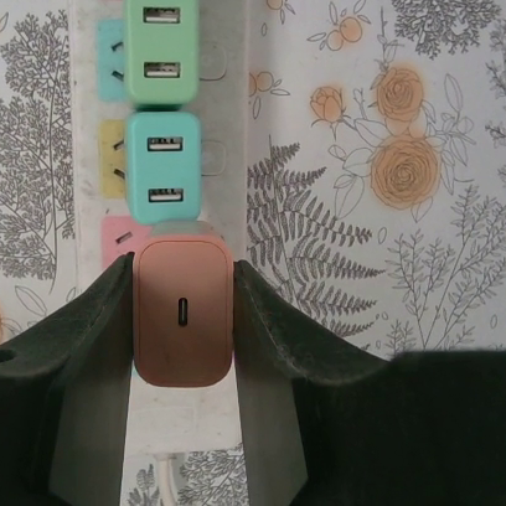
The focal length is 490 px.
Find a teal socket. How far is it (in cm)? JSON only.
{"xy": [160, 139], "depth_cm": 16.4}
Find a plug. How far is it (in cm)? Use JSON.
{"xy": [160, 10], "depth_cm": 16.1}
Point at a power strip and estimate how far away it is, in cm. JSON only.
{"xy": [171, 419], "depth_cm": 23.4}
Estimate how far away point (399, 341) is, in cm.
27.7
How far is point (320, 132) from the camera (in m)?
0.254
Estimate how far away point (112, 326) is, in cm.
10.2
